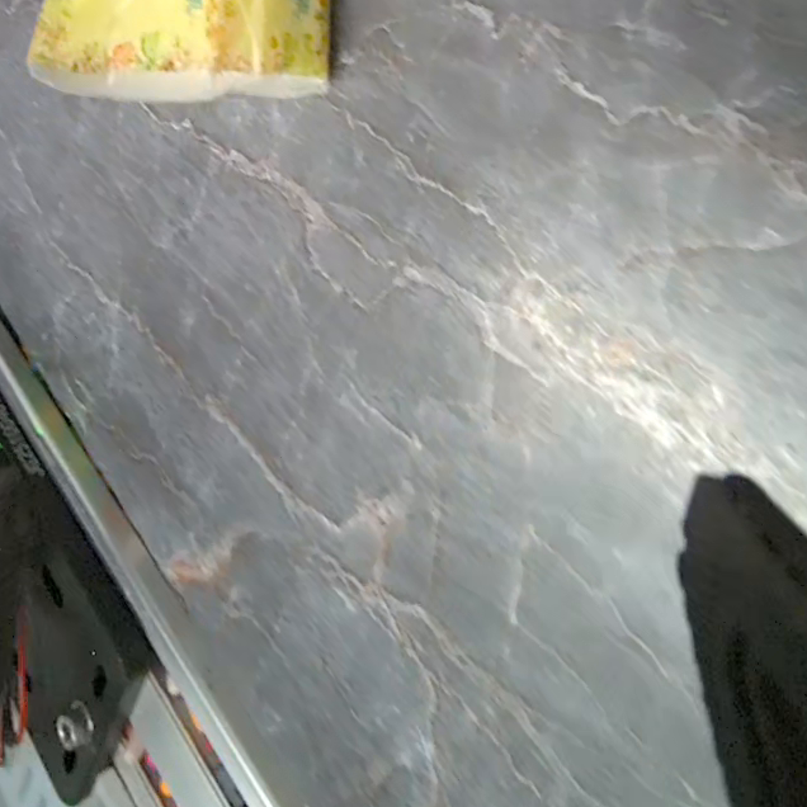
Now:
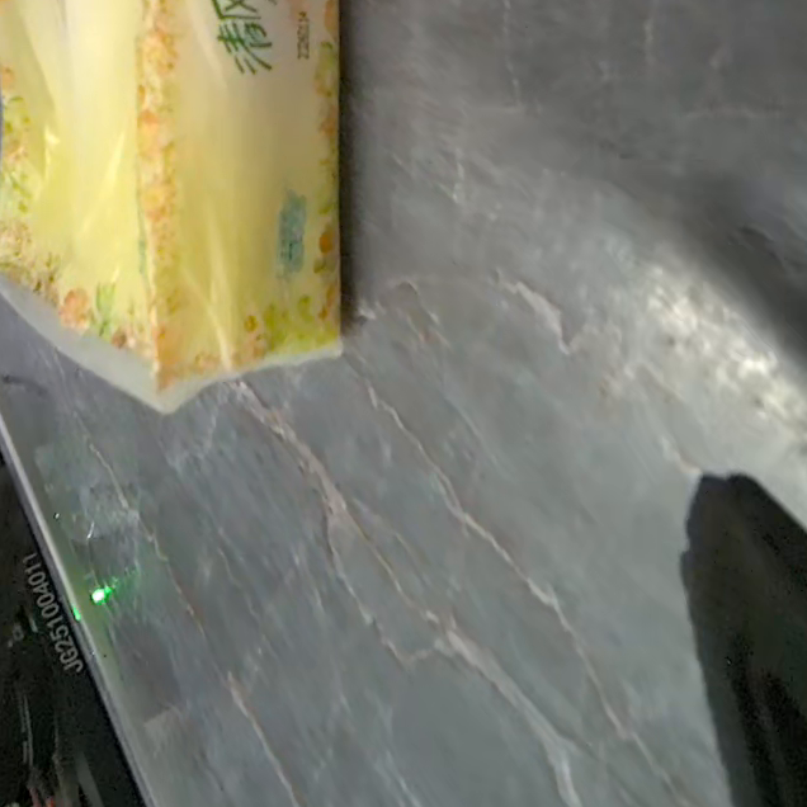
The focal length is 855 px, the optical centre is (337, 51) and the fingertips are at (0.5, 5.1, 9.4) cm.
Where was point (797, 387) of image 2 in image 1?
[636, 11]
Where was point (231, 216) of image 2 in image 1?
out of view
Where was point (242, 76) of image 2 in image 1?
out of view
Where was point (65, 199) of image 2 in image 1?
out of view
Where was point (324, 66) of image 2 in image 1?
out of view
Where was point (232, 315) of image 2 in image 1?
[263, 31]
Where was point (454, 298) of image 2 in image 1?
[417, 27]
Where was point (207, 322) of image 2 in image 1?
[246, 33]
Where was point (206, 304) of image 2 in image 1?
[247, 19]
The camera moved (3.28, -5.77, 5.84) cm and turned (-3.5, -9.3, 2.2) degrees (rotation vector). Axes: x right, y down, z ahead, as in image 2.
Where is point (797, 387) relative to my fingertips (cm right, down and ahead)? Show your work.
Same point in image 1: (636, 11)
Lens distortion: small
With the camera's turn undone = (636, 11) rotated by (3.5, 9.3, -2.2) degrees = (802, -62)
Disparity in y = -62 − 387 = -449 px
Pixels from centre = -62 − 51 = -113 px
Depth = (focal length × move down − pixels from centre × move ahead) / disparity = (855 × (-5.77) − (-113) × 5.84) / (-449) = (-4933.35 − (-659.92)) / (-449) = -4273.43 / (-449) = 9.5 cm
Right of the camera ≈ 5.1 cm
Down from the camera ≈ 3.5 cm
From the fingertips = (right, down, depth) − fingertips = (5.1, 3.5, 9.5) − (0.5, 5.1, 9.4) = (4.6, -1.6, 0.1) cm
Between the fingers? maybe
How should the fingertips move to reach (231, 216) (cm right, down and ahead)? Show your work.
Same point in image 1: out of view, so can't triangulate
Depth by eye ≈ 14.3 cm
Right of the camera ≈ -1.8 cm
Down from the camera ≈ 2.6 cm
From the fingertips = (right, down, depth) − fingertips = (-1.8, 2.6, 14.3) − (0.5, 5.1, 9.4) = (-2.3, -2.5, 4.9) cm
Between the fingers? no
